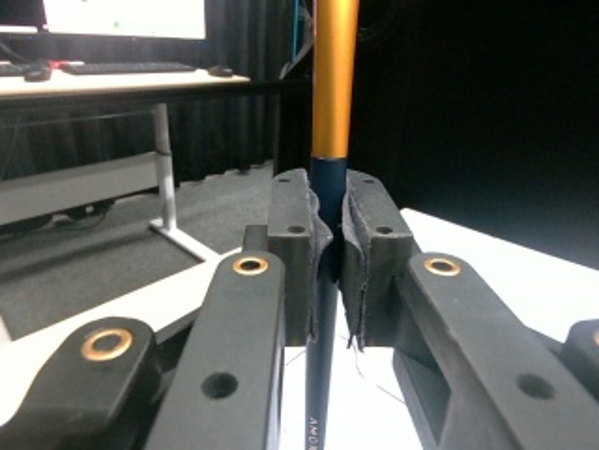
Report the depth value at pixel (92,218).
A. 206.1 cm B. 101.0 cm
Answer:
A. 206.1 cm
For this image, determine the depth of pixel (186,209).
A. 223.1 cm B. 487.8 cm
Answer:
A. 223.1 cm
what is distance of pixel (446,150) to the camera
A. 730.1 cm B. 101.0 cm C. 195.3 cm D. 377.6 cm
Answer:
B. 101.0 cm
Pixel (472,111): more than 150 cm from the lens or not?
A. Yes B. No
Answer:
B. No
